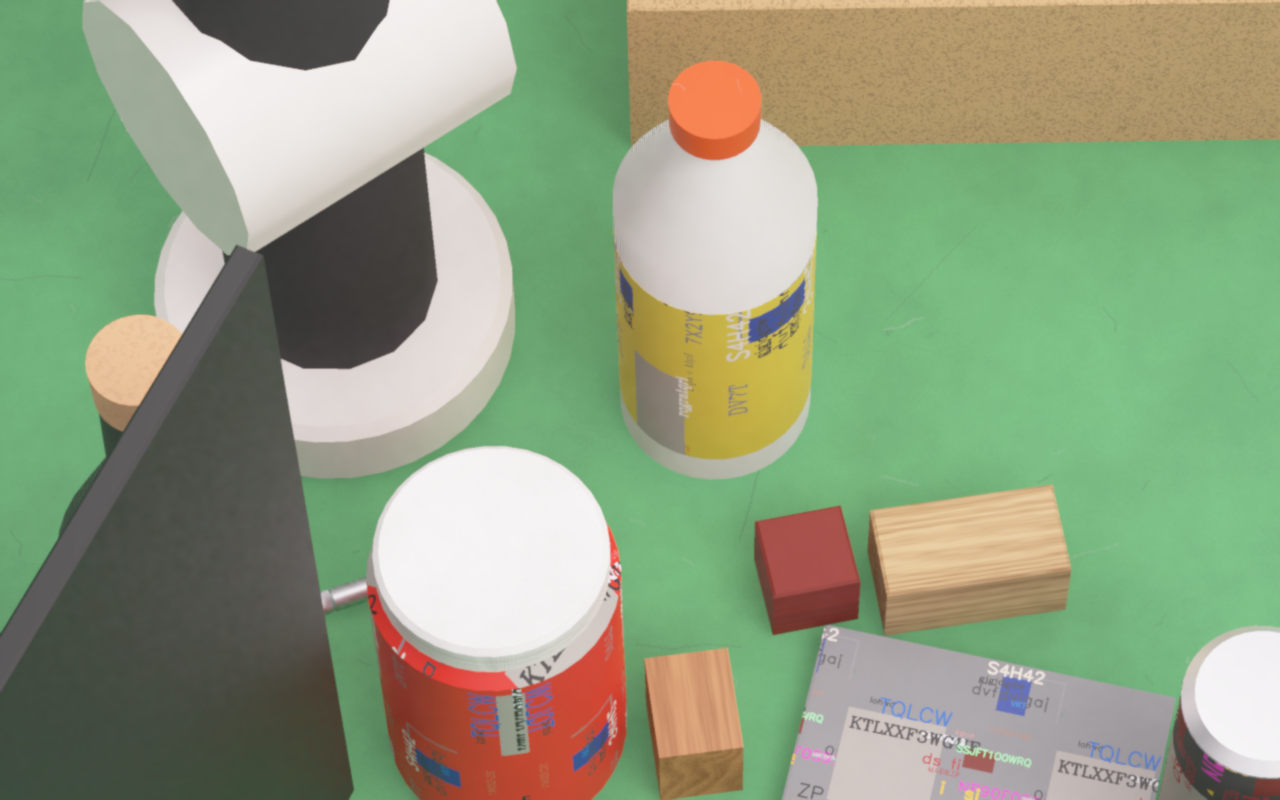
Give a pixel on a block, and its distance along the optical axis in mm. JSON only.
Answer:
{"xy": [694, 724], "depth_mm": 1528}

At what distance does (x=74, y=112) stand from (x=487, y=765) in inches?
13.56

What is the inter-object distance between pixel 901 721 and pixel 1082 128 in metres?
0.25

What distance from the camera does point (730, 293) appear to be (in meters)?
1.50

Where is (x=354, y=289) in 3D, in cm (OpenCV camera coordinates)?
(-9.8, -3.8, 155.4)

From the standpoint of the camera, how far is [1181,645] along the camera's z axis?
1.58m

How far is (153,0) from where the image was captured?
4.728 ft

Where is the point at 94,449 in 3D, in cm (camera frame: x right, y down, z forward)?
(-19.6, 1.8, 162.3)

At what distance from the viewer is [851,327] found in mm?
1643

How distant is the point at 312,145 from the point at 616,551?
0.539 ft

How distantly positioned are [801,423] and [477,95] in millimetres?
207

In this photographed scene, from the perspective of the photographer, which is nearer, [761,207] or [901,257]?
[761,207]

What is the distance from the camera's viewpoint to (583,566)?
1442 millimetres

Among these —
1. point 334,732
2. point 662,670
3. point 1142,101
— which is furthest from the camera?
point 1142,101

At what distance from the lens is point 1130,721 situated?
1.55m

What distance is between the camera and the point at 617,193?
1.51 meters

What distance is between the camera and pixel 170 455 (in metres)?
1.17

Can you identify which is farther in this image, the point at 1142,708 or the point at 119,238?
the point at 119,238
